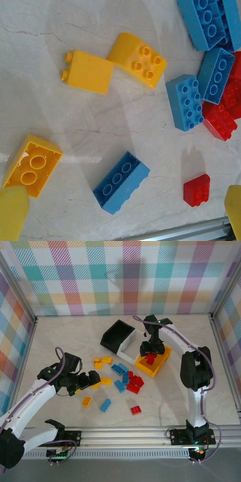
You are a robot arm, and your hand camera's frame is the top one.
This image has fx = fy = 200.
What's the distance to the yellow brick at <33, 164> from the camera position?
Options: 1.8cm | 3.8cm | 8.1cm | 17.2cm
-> 17.2cm
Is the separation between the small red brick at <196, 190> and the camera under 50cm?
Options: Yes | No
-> Yes
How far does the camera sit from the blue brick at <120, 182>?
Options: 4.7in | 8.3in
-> 8.3in
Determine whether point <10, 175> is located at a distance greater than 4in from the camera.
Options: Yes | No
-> Yes
